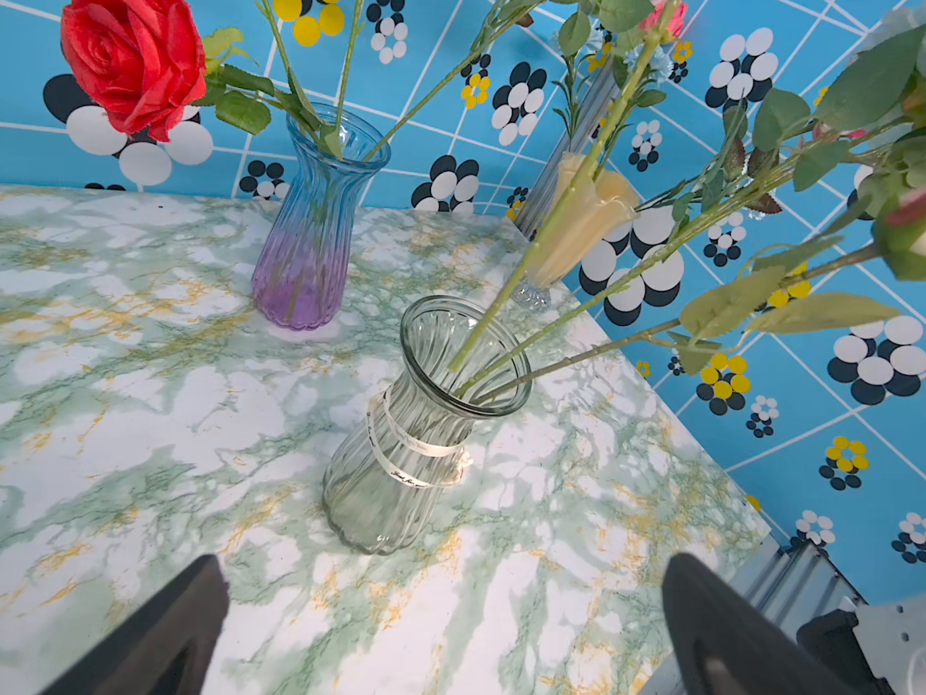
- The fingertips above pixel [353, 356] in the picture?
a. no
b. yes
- a.
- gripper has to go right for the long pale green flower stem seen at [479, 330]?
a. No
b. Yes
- b.
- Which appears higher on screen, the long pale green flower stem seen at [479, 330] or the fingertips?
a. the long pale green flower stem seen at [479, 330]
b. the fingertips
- a.
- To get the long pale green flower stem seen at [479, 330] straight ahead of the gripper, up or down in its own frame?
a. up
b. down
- b.
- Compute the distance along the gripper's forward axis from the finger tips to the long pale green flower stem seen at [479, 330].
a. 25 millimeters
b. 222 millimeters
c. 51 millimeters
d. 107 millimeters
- b.
